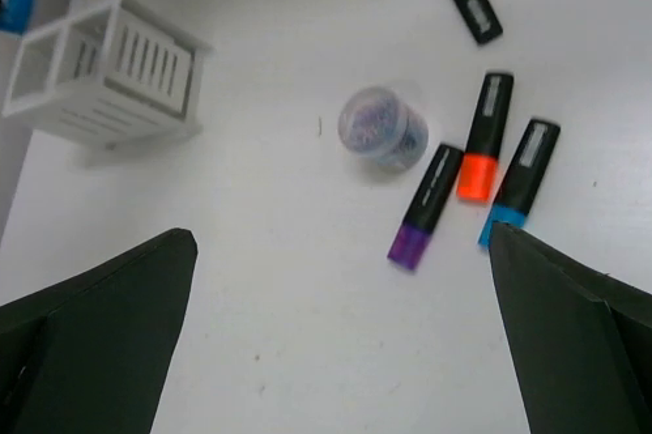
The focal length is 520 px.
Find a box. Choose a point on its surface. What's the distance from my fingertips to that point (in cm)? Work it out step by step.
Where the fingertips would meet: at (341, 236), depth ≈ 14.9 cm
Box: at (110, 86), depth ≈ 49.8 cm
Ahead = object depth − fingertip depth = 49.8 − 14.9 = 34.9 cm
Right of the fingertips ≈ -23.6 cm
Down from the fingertips ≈ -9.9 cm
Total distance = √(ahead² + right² + down²) = √(34.9² + (-23.6)² + (-9.9)²) = 43.3 cm
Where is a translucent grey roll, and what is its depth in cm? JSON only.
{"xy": [383, 127], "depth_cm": 41.0}
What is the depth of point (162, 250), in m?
0.12
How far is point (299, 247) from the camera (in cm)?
48.0
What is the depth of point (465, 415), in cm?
36.6
